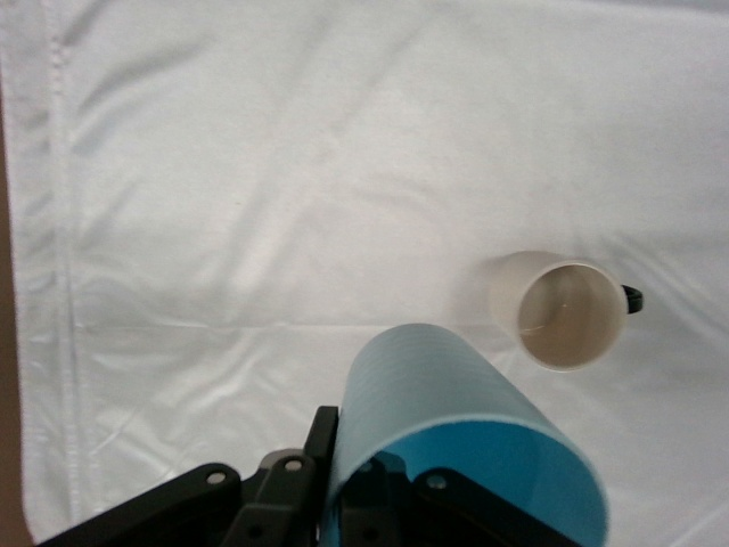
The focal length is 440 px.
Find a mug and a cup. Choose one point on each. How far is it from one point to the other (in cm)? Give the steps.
Mug: pixel (562, 310), depth ≈ 42.2 cm
Cup: pixel (456, 445), depth ≈ 18.0 cm
Offset in the image plane ≈ 15.5 cm
Depth offset = 42.2 - 18.0 = 24.2 cm
Straight-line distance = sqrt(offset in the image plane^2 + depth offset^2) = sqrt(15.5^2 + 24.2^2) = 28.7 cm
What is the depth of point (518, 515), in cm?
9.7
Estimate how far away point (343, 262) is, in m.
0.42
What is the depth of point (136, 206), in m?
0.41
